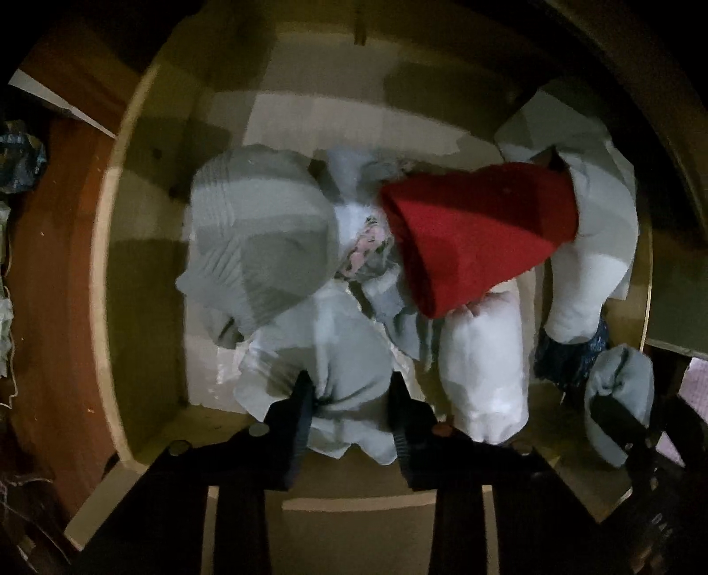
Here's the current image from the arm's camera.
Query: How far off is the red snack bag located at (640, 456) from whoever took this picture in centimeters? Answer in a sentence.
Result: This photo doesn't show any red snack bag.
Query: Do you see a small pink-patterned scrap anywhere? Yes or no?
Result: yes
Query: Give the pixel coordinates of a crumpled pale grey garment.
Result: (336, 354)
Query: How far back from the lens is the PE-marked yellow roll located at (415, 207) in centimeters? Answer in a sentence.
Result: This photo doesn't show any PE-marked yellow roll.
